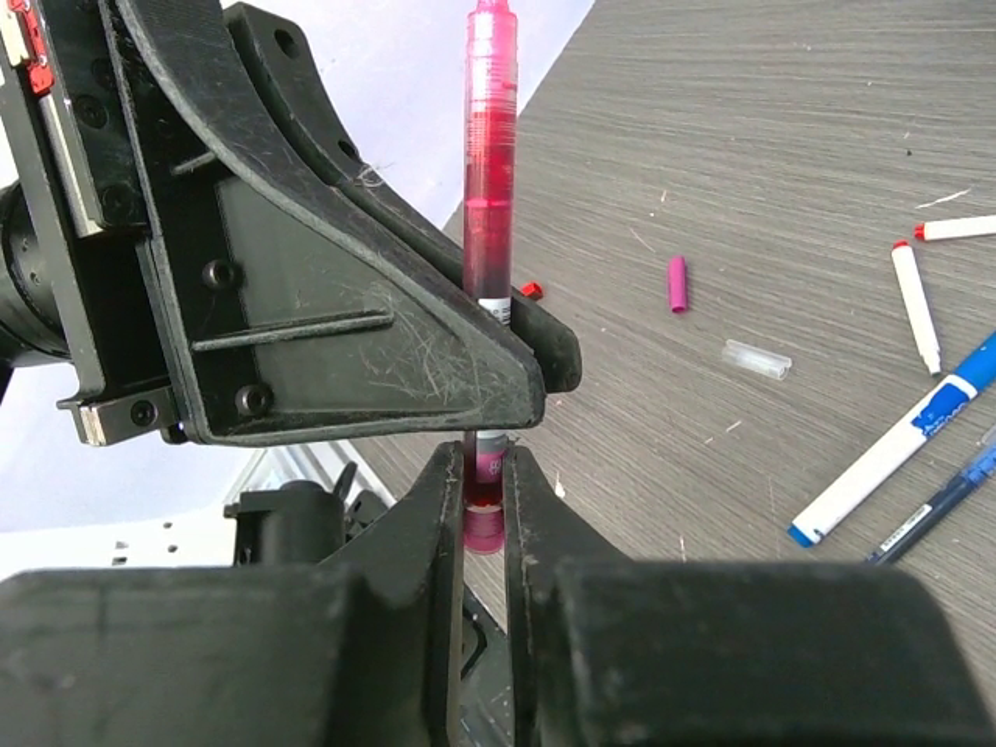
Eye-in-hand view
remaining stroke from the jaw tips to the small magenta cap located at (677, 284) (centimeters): 24.5
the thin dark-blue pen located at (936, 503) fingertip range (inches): 10.1
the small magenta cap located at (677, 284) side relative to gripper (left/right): right
